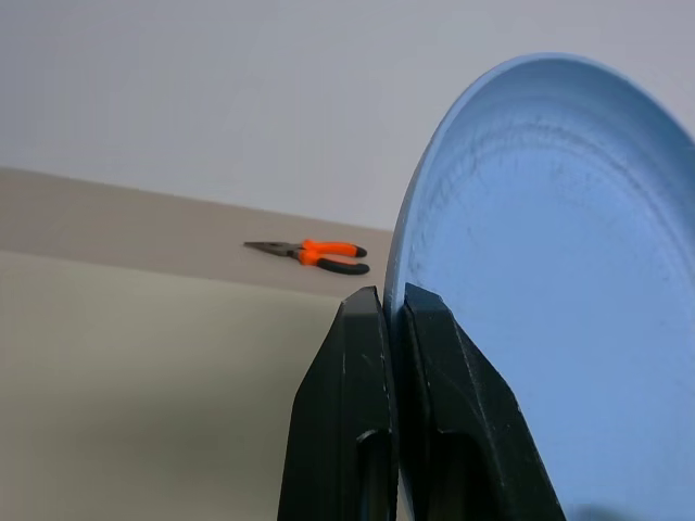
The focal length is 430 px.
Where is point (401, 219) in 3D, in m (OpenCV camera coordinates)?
(0.012, -0.009, 0.095)

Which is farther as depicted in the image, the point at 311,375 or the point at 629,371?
the point at 629,371

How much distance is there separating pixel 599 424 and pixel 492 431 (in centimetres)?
10.4

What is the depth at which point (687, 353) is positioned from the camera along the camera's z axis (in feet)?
0.570

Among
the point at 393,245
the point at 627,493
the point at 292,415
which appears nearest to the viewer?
the point at 292,415

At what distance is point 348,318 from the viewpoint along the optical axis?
7.7 cm

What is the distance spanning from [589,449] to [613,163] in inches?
4.44

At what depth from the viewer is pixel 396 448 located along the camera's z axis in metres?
0.062

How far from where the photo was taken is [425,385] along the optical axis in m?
0.066

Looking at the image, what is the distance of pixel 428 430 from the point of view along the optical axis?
62mm

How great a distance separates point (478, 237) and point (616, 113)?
3.60 inches

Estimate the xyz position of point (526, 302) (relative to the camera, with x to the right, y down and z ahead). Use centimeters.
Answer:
(5.7, 1.3, 13.5)

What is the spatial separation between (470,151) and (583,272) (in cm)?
6.5

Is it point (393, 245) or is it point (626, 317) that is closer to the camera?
point (393, 245)

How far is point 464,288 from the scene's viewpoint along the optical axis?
12.4 centimetres

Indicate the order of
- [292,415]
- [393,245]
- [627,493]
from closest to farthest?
[292,415]
[393,245]
[627,493]

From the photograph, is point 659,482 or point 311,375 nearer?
point 311,375

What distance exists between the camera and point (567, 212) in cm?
15.7

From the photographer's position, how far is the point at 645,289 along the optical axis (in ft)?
0.566

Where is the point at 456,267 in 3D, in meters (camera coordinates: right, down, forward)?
(0.031, 0.002, 0.124)

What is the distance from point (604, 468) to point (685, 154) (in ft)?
0.434

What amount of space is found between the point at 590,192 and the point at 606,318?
0.049 meters

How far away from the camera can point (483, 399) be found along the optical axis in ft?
0.212
